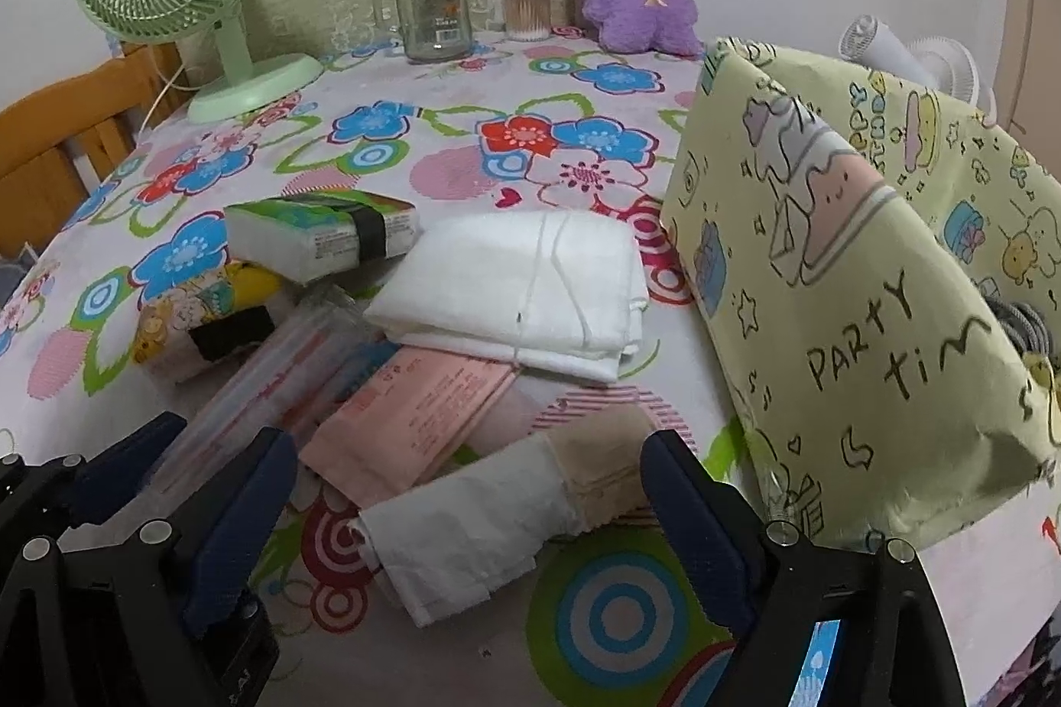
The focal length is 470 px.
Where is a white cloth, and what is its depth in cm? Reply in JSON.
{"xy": [533, 287], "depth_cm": 15.0}
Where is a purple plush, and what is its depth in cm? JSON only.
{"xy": [639, 4], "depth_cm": 39.7}
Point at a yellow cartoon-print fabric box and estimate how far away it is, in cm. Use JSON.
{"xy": [843, 211], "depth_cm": 7.3}
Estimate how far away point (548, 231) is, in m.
0.169
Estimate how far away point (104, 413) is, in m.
0.166
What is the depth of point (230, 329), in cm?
16.2
